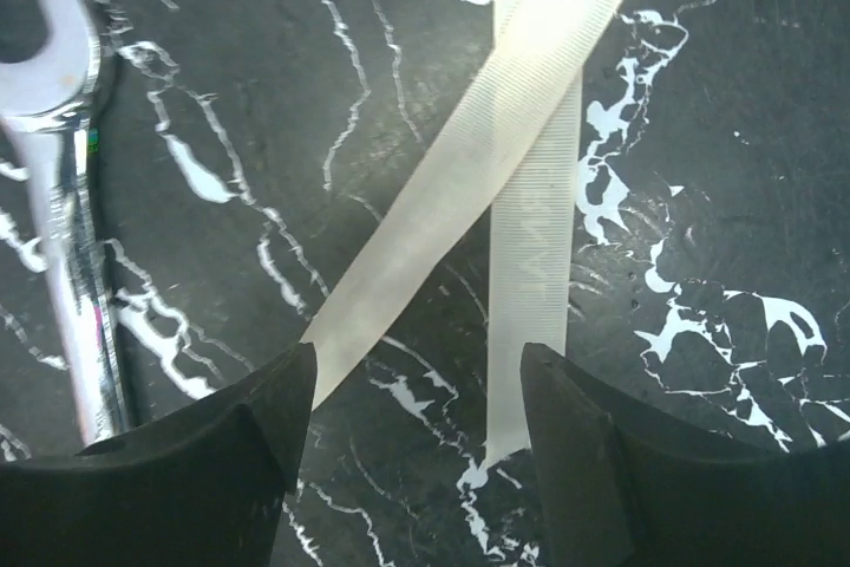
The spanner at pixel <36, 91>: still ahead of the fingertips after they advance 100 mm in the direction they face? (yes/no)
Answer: no
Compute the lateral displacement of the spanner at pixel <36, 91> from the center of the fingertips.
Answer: That's 11.4 cm left.
